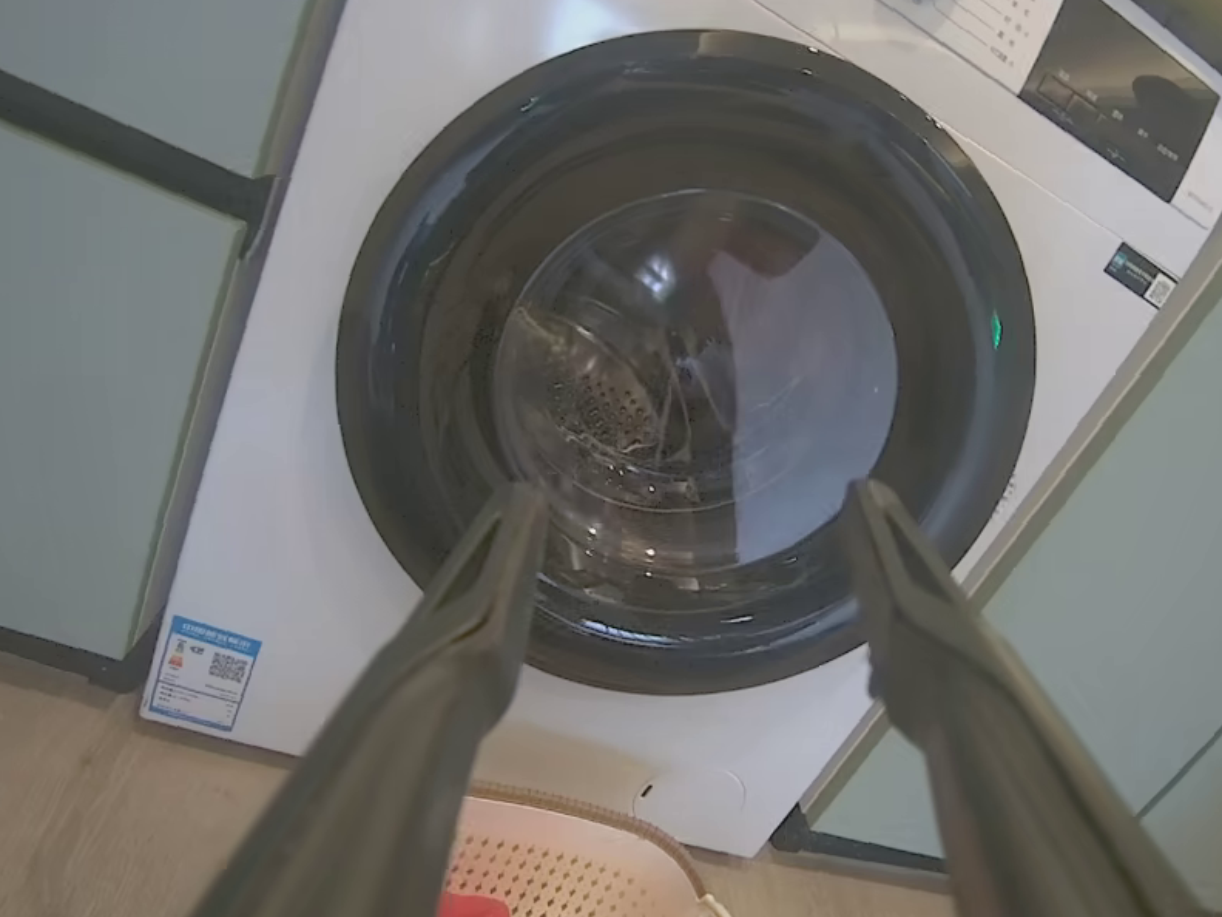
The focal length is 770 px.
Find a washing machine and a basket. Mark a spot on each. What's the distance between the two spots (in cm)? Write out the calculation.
Washing machine: pixel (772, 164), depth ~ 49.4 cm
Basket: pixel (587, 871), depth ~ 62.0 cm
Gap across the image ~ 55.6 cm
Depth gap = 62.0 - 49.4 = 12.6 cm
Total distance = sqrt(gap across the image**2 + depth gap**2) = sqrt(55.6**2 + 12.6**2) = 57.0 cm
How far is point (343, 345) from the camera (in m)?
0.487
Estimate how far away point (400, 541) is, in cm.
54.6
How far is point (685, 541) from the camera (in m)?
0.631
